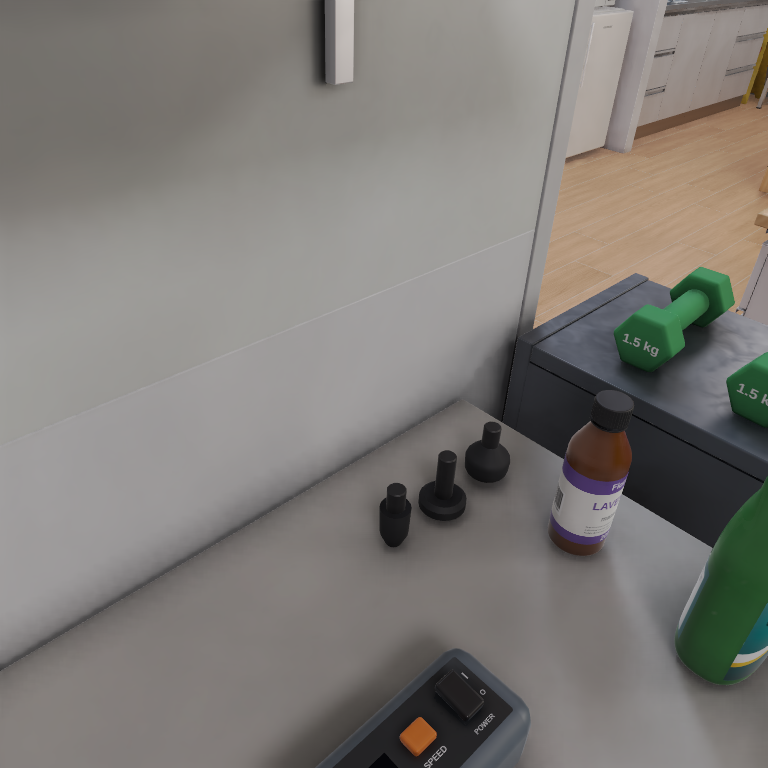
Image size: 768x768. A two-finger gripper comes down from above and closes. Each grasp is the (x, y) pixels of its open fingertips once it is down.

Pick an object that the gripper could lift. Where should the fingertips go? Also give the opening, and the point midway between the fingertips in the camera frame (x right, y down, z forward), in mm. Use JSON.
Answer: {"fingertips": [[422, 482], [465, 488]], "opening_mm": 37, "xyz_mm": [52, 87, 580]}

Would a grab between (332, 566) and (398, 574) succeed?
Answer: No

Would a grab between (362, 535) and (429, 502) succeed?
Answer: Yes

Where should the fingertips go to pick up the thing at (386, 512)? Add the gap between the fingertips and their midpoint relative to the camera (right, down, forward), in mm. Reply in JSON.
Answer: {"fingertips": [[366, 516], [424, 519]], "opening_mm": 47, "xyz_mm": [9, 109, 546]}

